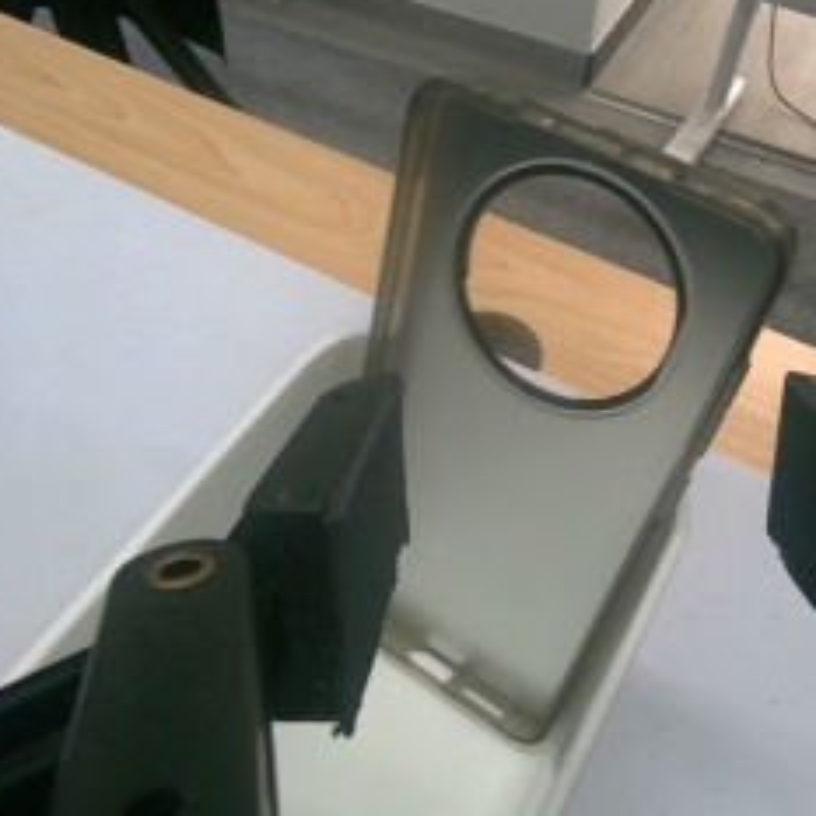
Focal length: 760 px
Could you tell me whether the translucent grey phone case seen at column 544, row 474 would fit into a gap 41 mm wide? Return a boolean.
False
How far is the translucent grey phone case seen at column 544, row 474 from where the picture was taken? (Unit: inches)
It's roughly 7.0 in from the lens.
